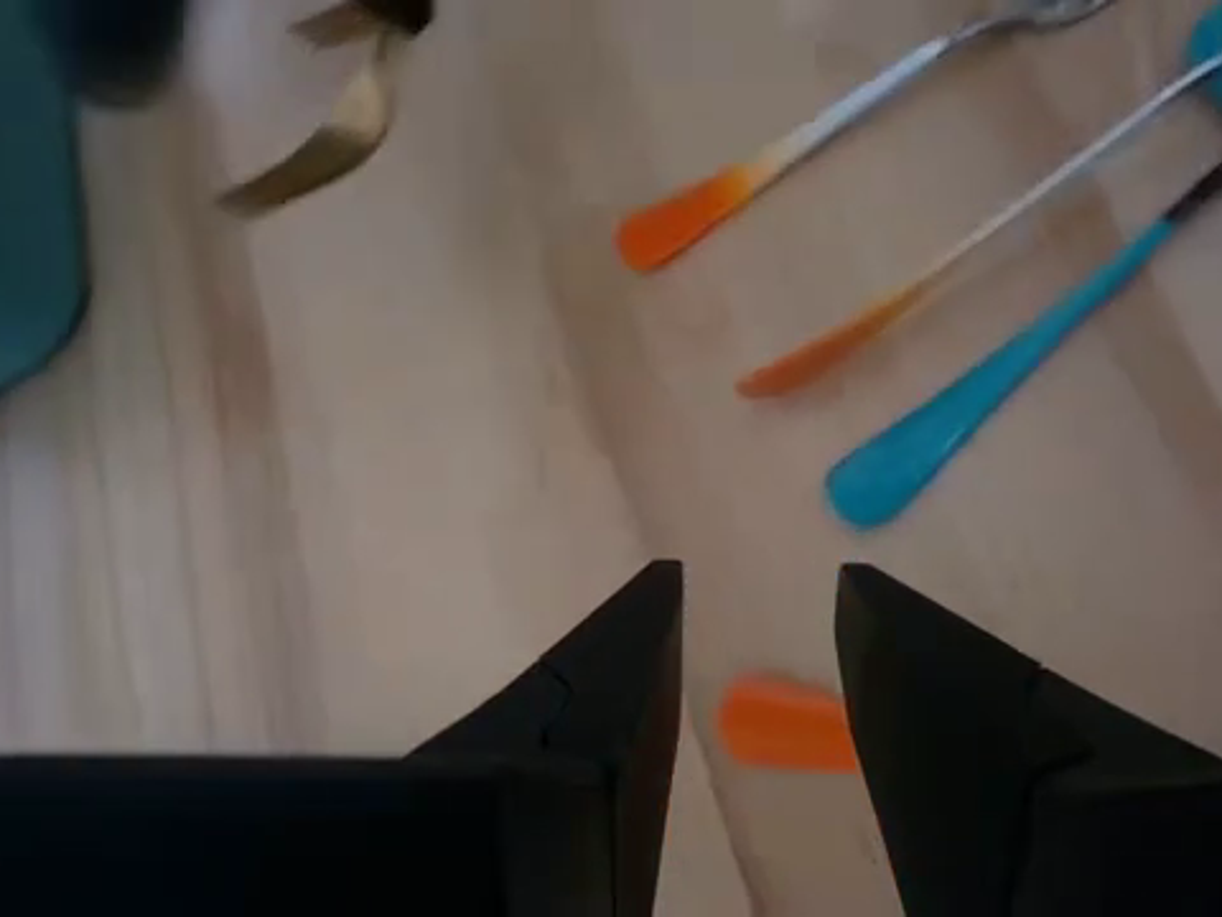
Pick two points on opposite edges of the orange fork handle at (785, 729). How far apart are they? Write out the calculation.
True size ≈ 2.1 cm
Endpoints: (783, 767), (789, 678)
Apparent size = sqrt((789 - 783)^2 + (767 - 678)^2) = 89 px
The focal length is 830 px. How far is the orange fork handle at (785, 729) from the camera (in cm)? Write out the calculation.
Depth = focal length * true size / apparent size = 830 * 2.1 / 89 = 19.6 cm
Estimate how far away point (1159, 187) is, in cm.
18.8
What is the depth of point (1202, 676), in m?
0.17
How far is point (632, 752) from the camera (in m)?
0.07
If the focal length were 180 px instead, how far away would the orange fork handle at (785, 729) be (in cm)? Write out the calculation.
Depth = focal length * true size / apparent size = 180 * 2.1 / 89 = 4.2 cm
